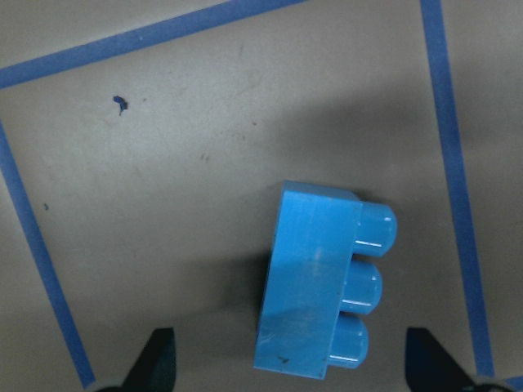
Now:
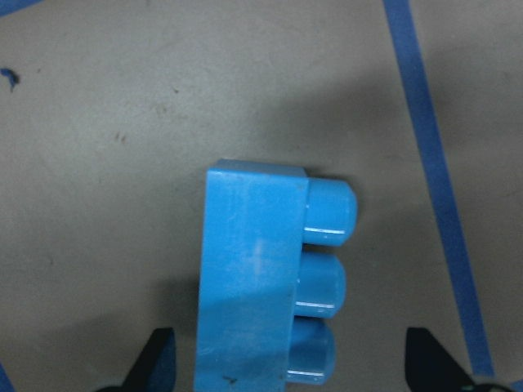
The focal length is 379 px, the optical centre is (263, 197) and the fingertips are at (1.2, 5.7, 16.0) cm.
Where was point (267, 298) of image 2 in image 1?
[320, 295]
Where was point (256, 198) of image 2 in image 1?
[320, 215]
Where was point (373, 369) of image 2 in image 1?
[395, 360]
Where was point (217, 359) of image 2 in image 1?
[275, 342]
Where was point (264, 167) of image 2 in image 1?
[325, 190]
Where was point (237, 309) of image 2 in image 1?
[295, 303]
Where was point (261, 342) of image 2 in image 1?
[312, 330]
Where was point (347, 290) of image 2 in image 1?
[382, 292]
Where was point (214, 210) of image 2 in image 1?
[286, 223]
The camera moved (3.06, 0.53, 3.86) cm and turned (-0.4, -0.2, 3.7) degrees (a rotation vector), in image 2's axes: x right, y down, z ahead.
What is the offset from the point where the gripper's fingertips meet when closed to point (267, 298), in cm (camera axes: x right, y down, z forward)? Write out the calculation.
Match in image 1: (320, 295)
Lens distortion: small
Corrected for the turn = (320, 295) rotated by (0.4, 0.2, -3.7) degrees = (327, 288)
Parallax in x = 327 - 267 = 60 px
Pixels from centre = 327 - 263 = 64 px
Depth = (focal length · move right - pixels from centre · move ahead) / parallax = (379 · 3.06 - 64 · 3.86) / 60 = (1159.74 - 247.04) / 60 = 912.7 / 60 = 15.2 cm
Right of the camera = (x - centre x) · depth / focal length = (267 - 263) · 15.2 / 379 = 0.2 cm
Down from the camera = (y - centre y) · depth / focal length = (298 - 197) · 15.2 / 379 = 4.1 cm
Offset = (right, down, depth) - fingertips = (0.2, 4.1, 15.2) - (1.2, 5.7, 16.0) = (-1.0, -1.6, -0.8) cm
Is that point where the fingertips would close? no
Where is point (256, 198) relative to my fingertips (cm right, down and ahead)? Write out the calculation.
Match in image 1: (320, 215)
Lens distortion: small
Corrected for the turn = (320, 215) rotated by (0.4, 0.2, -3.7) degrees = (322, 209)
Parallax in x = 322 - 256 = 66 px
Pixels from centre = 322 - 263 = 59 px
Depth = (focal length · move right - pixels from centre · move ahead) / parallax = (379 · 3.06 - 59 · 3.86) / 66 = (1159.74 - 227.74) / 66 = 932 / 66 = 14.1 cm
Right of the camera = (x - centre x) · depth / focal length = (256 - 263) · 14.1 / 379 = -0.3 cm
Down from the camera = (y - centre y) · depth / focal length = (198 - 197) · 14.1 / 379 = 0.0 cm
Offset = (right, down, depth) - fingertips = (-0.3, 0.0, 14.1) - (1.2, 5.7, 16.0) = (-1.5, -5.7, -1.9) cm
Is that point where the fingertips would close? no
